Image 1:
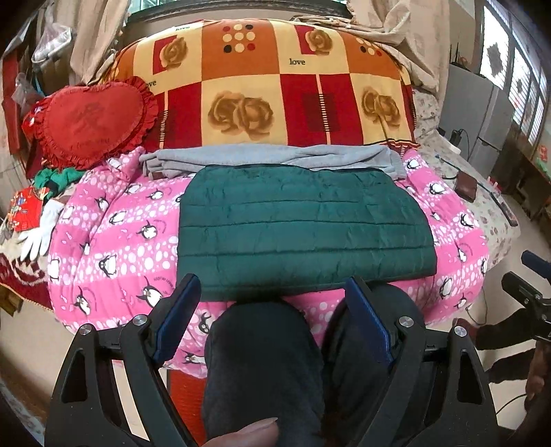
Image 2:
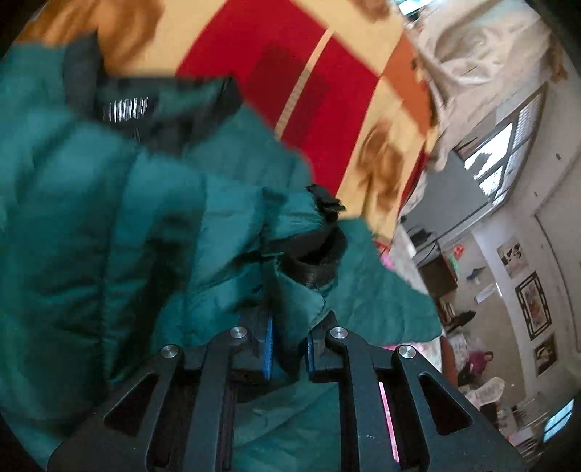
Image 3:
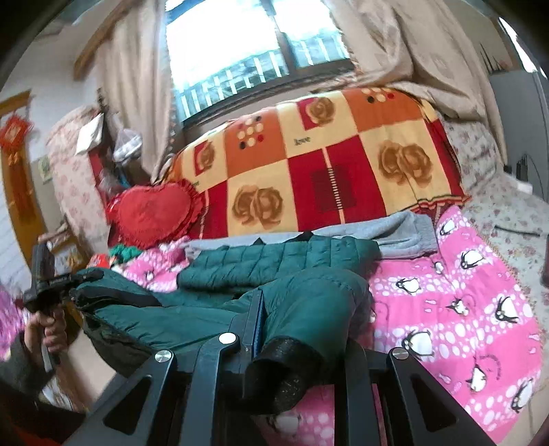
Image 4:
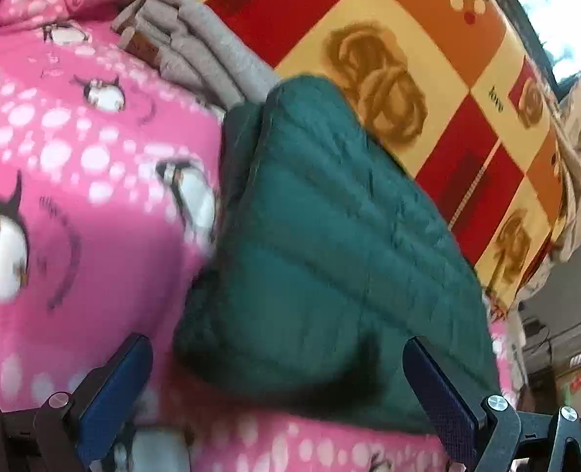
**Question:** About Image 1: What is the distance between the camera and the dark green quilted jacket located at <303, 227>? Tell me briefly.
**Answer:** That's 248 mm.

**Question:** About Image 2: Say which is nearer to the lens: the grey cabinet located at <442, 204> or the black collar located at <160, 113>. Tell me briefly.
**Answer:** the black collar

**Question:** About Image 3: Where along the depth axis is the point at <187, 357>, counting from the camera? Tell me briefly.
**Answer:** I'd estimate 71 mm.

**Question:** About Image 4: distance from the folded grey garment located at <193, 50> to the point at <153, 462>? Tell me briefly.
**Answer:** Straight line: 302 mm.

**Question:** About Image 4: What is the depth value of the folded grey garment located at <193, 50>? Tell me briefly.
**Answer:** Somewhere near 232 mm.

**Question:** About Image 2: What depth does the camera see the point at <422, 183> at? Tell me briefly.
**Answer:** Its depth is about 695 mm.

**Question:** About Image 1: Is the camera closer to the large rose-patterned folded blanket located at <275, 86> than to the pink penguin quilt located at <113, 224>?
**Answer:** no

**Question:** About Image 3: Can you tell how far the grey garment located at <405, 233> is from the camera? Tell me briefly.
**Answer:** It's roughly 467 mm from the lens.

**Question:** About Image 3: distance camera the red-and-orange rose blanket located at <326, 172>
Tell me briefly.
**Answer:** It's about 630 mm away.

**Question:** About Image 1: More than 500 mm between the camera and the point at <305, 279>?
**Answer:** no

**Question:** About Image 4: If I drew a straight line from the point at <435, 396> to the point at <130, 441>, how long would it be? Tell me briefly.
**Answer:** Approximately 109 mm.

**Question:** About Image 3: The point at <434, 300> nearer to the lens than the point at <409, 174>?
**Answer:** yes

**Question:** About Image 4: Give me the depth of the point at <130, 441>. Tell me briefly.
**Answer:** Estimated at 80 mm.

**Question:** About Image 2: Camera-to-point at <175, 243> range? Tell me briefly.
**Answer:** 110 mm from the camera.

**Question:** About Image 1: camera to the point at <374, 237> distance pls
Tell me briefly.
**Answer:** It's roughly 235 mm from the lens.

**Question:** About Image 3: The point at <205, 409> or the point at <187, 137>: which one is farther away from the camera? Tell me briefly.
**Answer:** The point at <187, 137> is more distant.

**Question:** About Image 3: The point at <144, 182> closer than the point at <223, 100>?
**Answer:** no

